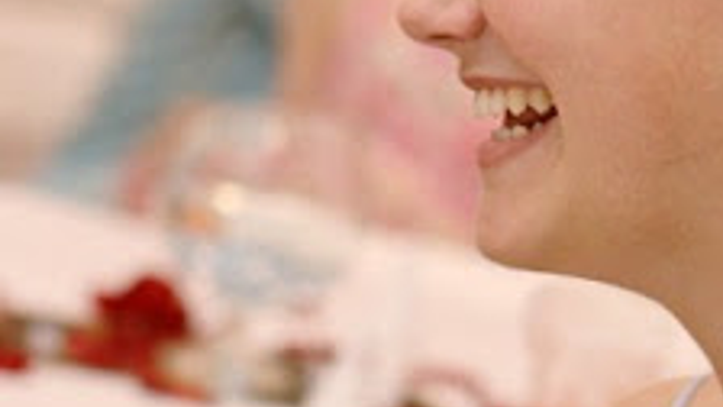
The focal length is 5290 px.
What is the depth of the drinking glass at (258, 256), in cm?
542.1
